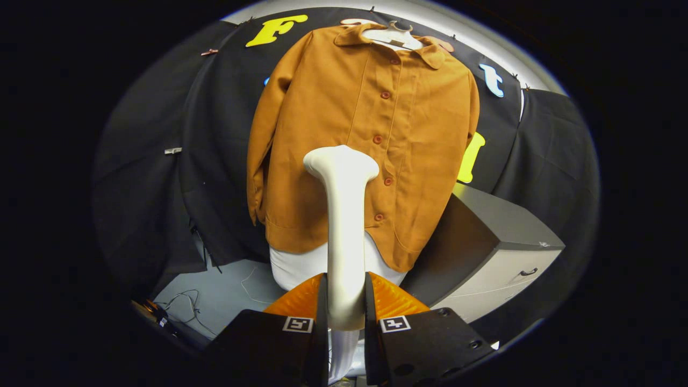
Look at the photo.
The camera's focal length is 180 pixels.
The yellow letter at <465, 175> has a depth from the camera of 792 millimetres.
